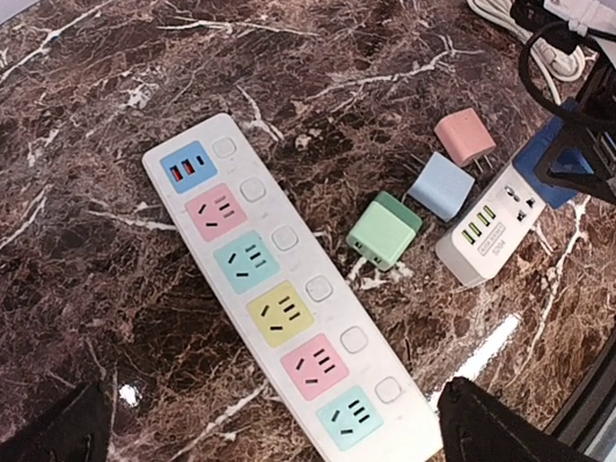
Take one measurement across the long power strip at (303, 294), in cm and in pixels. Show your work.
Physical size ≈ 7.8 cm
Edges: (242, 336), (339, 271)
Size in the image = √((339 − 242)² + (336 − 271)²) = 117 px
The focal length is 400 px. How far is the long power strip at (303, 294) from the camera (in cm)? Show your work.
Depth = focal length × physical size ÷ size in the image = 400 × 7.8 ÷ 117 = 26.7 cm
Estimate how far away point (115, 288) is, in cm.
28.4
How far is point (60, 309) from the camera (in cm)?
27.6
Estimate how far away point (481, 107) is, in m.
0.360
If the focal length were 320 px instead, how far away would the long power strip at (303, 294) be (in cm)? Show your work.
Depth = focal length × physical size ÷ size in the image = 320 × 7.8 ÷ 117 = 21.3 cm
